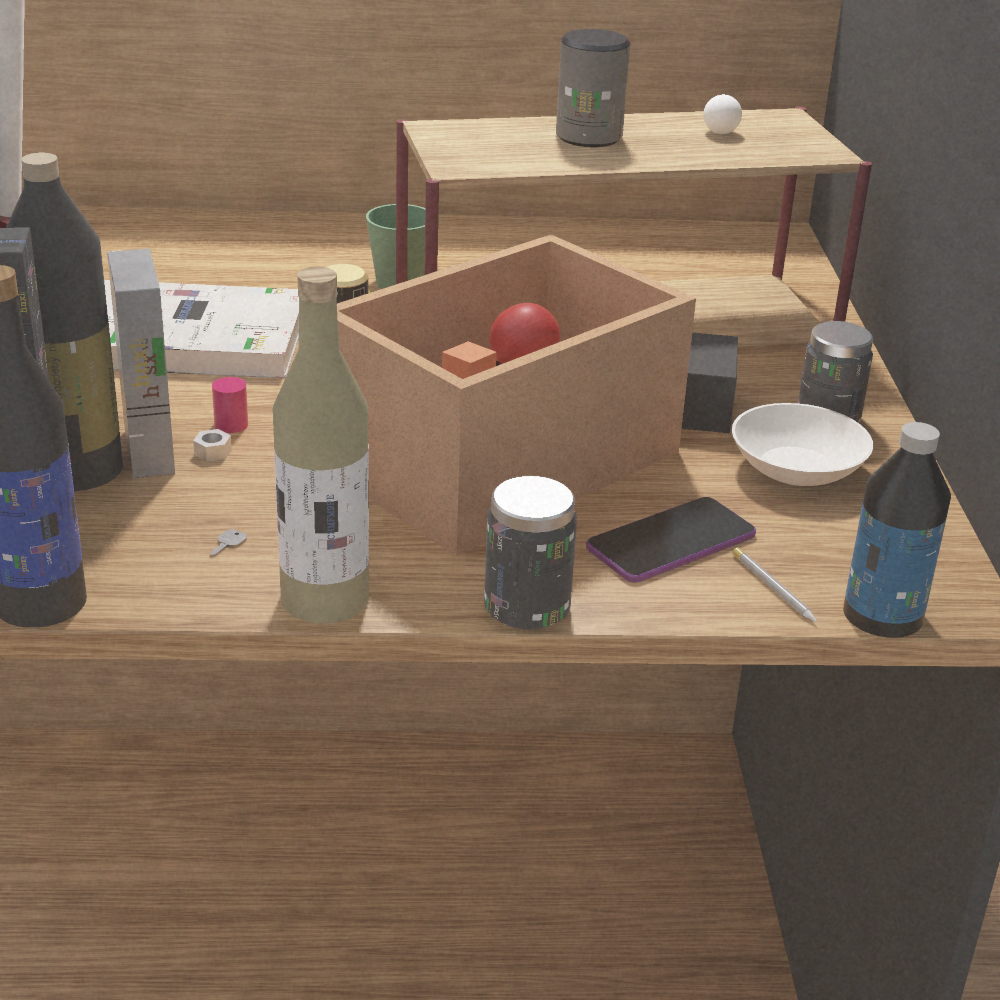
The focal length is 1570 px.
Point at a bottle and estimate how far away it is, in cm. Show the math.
Location: (72, 319)
Edges: (32, 153), (116, 476)
Size in pixels = sqrt((116 - 32)^2 + (476 - 153)^2) = 334 px
Physical size: about 31.7 cm
Depth = focal length * physical size / size in pixels = 1570 * 31.7 / 334 = 149.0 cm
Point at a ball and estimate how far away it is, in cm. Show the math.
Location: (722, 114)
Edges: (703, 114), (741, 114)
Size in pixels = 741 - 703 = 38 px
Physical size: about 4.2 cm
Depth = focal length * physical size / size in pixels = 1570 * 4.2 / 38 = 173.5 cm
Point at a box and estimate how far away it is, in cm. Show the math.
Location: (141, 361)
Edges: (131, 250), (153, 475)
Size in pixels = sqrt((153 - 131)^2 + (475 - 250)^2) = 226 px
Physical size: about 21.4 cm
Depth = focal length * physical size / size in pixels = 1570 * 21.4 / 226 = 148.7 cm
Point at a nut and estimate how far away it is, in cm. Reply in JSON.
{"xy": [212, 445], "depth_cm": 153.4}
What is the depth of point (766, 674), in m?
2.365
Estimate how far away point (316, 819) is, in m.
2.406
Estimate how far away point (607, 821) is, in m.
2.427
